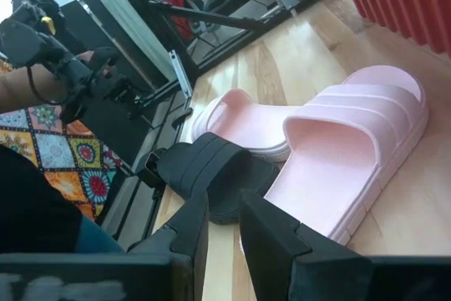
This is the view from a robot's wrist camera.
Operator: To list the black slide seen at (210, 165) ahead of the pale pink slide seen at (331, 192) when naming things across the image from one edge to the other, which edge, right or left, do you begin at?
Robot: Left.
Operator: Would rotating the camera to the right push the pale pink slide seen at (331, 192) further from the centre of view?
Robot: No.
